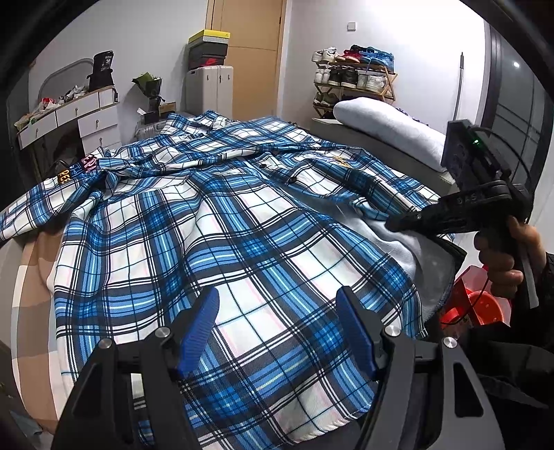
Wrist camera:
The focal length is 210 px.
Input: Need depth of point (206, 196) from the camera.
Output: 22.9 centimeters.
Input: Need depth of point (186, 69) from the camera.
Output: 141.8 centimeters.
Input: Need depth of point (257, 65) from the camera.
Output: 178.1 centimeters.
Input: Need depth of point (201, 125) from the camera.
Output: 51.8 centimeters.
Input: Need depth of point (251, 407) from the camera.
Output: 9.7 centimeters.
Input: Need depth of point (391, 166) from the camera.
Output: 40.6 centimeters.
